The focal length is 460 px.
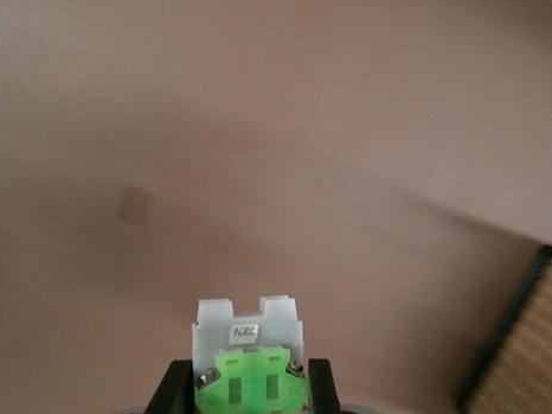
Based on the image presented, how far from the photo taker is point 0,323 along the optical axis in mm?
383

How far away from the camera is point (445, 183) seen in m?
0.368

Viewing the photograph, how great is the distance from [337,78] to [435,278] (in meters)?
0.180

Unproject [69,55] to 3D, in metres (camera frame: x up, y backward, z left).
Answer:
(0.118, -0.359, 0.161)

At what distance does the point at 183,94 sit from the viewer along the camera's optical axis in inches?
14.23

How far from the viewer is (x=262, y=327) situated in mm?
158

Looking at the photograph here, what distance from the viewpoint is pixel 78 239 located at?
1.228 ft

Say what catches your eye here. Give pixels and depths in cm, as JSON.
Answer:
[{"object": "red button", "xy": [250, 389], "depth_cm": 14.8}]

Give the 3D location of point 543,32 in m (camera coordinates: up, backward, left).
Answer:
(0.136, -0.354, -0.208)

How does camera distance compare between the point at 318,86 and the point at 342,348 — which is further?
the point at 342,348

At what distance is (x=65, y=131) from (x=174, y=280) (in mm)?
147

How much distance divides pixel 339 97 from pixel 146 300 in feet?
0.746

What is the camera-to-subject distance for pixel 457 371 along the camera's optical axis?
0.386 meters

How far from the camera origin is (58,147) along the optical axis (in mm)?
367

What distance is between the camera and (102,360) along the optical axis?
1.266 feet

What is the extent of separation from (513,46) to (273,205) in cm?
22.6

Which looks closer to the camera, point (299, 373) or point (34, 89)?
point (299, 373)
